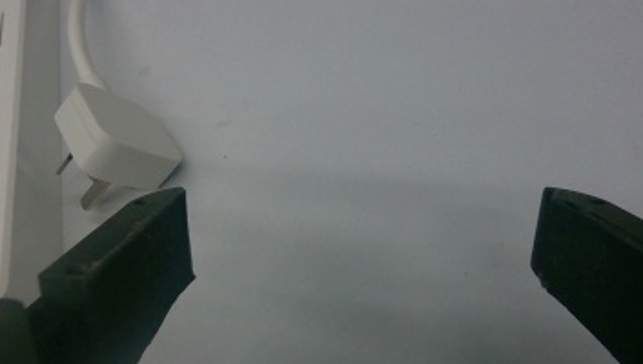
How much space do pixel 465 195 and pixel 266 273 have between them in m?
0.074

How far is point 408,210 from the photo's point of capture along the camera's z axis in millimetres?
139

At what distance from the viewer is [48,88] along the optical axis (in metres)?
0.183

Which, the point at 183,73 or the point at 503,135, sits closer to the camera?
the point at 503,135

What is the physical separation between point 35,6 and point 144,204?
7.38 inches

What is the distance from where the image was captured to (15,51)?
0.172 meters

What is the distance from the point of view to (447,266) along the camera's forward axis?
0.128 metres

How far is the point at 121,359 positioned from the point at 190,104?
0.130m

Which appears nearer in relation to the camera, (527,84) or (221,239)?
(221,239)

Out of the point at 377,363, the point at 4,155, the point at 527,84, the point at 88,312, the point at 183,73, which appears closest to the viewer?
the point at 88,312

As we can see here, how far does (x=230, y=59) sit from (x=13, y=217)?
11.0cm

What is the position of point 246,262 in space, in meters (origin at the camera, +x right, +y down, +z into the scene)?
(-0.026, 0.028, 0.136)

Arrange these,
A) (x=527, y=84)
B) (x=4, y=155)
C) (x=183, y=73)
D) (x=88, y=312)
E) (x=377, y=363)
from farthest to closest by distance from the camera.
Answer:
(x=183, y=73) → (x=527, y=84) → (x=4, y=155) → (x=377, y=363) → (x=88, y=312)

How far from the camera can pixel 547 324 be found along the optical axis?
11.5cm

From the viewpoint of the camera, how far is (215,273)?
0.444 feet

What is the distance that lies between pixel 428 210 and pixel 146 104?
5.26 inches

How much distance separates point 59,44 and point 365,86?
16.7 centimetres

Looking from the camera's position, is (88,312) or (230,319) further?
(230,319)

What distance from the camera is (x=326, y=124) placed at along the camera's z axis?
16.3cm

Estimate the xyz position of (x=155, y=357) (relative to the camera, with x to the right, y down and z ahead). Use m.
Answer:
(-0.052, 0.055, 0.123)

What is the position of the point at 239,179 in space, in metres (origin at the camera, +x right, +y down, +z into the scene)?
(-0.032, -0.001, 0.154)

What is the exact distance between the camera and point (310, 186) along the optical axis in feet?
0.489

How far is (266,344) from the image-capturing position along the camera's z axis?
122 mm
